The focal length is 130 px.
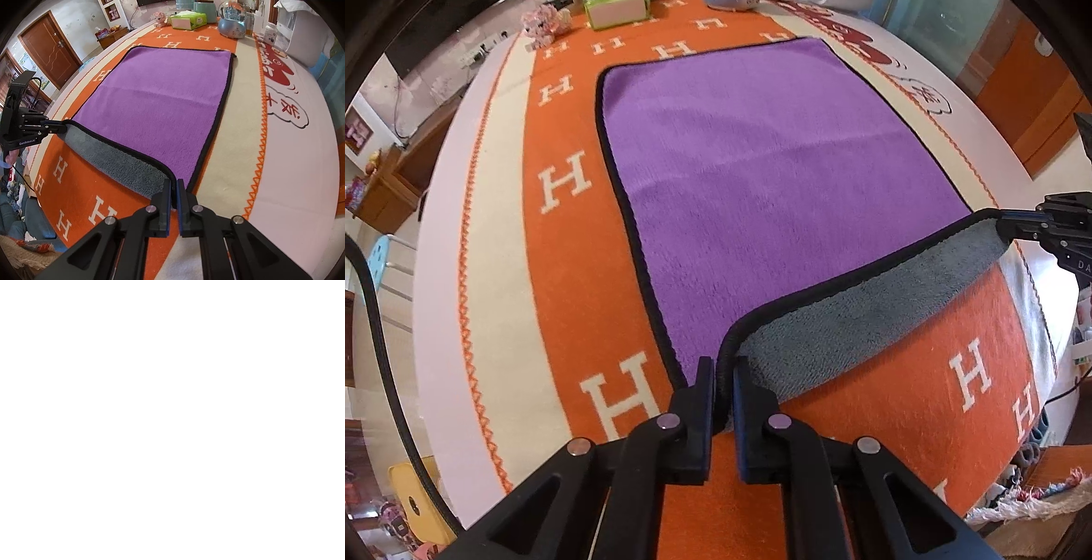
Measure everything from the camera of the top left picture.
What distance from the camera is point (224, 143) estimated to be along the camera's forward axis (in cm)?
16.9

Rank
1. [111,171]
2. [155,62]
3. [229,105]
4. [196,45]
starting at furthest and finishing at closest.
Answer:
[196,45] → [155,62] → [229,105] → [111,171]

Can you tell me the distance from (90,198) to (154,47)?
1.308ft

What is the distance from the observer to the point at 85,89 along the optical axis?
0.288m

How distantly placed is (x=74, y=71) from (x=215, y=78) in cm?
371.5

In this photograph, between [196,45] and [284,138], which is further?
[196,45]

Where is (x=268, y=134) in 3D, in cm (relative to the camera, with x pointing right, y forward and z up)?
(14.7, 16.4, 2.1)

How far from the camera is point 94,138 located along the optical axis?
0.631ft

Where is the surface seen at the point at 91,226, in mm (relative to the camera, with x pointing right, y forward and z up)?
(-125, 148, -121)

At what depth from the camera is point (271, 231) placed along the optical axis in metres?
0.111

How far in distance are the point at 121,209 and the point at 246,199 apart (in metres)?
0.163

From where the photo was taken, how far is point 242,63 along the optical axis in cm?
23.6

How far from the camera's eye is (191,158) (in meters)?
0.164

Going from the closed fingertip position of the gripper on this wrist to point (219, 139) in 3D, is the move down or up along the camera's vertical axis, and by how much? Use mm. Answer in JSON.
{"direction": "up", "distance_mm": 48}

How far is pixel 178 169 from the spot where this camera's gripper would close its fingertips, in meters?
0.034

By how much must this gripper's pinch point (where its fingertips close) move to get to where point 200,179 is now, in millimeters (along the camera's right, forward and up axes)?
(33, 27, -2)

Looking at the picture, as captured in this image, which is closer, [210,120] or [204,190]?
[204,190]

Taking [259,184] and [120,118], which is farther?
[120,118]

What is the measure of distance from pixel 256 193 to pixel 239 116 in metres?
0.114

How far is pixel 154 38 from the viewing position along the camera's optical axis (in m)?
0.359

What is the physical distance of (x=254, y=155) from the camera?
0.513ft

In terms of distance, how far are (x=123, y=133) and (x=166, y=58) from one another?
215 mm

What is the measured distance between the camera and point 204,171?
0.159m

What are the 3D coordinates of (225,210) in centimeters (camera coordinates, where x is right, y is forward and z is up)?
(6.2, 13.7, -7.5)

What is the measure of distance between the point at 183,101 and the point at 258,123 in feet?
0.408

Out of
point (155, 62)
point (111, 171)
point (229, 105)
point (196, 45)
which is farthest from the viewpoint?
point (196, 45)

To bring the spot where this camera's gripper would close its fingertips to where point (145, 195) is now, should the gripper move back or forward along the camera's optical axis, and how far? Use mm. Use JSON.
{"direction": "forward", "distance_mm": 19}
